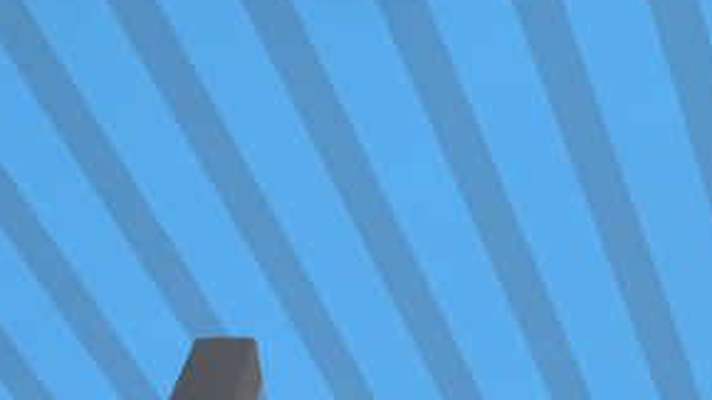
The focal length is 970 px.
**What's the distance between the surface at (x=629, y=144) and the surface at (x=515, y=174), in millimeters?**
Best guess: 21 mm.

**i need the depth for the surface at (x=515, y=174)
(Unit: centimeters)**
It's roughly 17.4 cm from the lens.

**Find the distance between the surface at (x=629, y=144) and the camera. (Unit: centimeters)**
Roughly 16.8 cm.

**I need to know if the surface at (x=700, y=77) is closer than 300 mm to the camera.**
Yes.

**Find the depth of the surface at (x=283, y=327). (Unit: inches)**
The surface at (x=283, y=327) sits about 7.8 in away.

